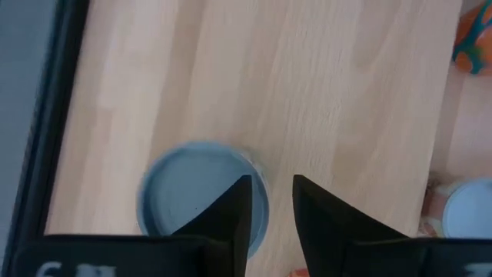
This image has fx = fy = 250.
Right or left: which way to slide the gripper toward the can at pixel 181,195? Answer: Left.
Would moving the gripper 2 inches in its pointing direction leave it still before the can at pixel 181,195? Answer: No.
